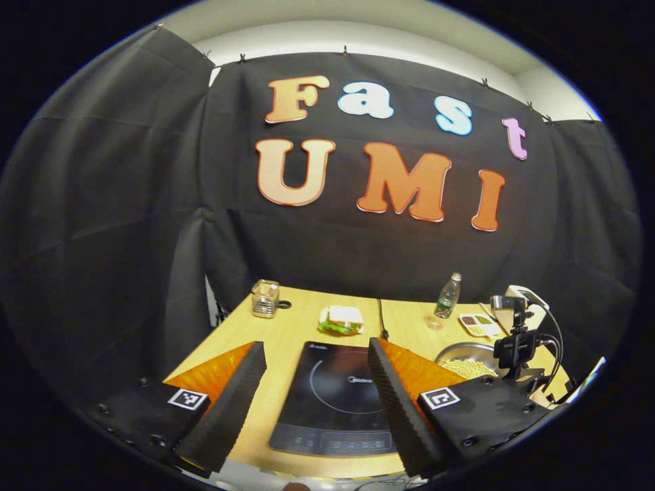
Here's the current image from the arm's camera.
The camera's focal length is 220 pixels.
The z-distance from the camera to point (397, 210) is 798mm.
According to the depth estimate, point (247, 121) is 778mm from the camera.
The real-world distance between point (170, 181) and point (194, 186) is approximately 157mm.
